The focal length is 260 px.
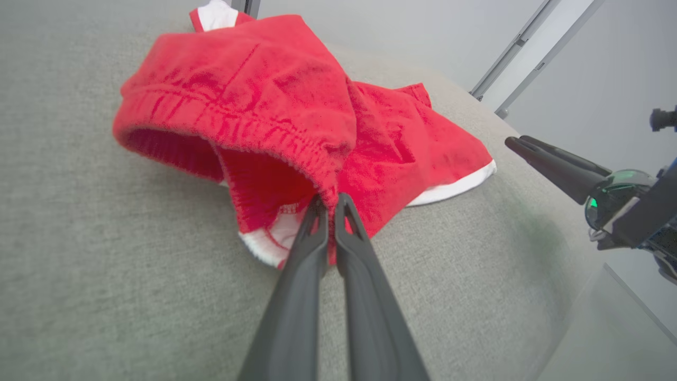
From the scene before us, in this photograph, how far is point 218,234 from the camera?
0.420ft

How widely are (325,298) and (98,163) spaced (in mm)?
132

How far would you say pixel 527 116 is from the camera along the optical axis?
105.7 cm

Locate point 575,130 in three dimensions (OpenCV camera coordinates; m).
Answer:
(0.876, -0.195, 0.923)

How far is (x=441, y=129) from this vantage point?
0.838 ft

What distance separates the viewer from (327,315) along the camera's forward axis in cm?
12.9

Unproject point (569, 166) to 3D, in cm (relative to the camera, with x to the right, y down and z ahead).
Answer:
(19.5, -1.4, 21.2)

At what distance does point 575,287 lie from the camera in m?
0.237

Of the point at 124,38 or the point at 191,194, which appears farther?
the point at 124,38

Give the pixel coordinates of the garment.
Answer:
[275,106]

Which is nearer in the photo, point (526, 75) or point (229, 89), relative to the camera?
point (229, 89)

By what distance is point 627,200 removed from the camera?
0.177 meters

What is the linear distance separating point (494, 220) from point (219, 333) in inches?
9.70

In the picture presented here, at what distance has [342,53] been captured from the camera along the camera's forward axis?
0.358 m

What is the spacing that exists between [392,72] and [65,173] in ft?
1.272

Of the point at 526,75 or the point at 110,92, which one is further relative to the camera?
the point at 526,75

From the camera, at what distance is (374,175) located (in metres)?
0.177
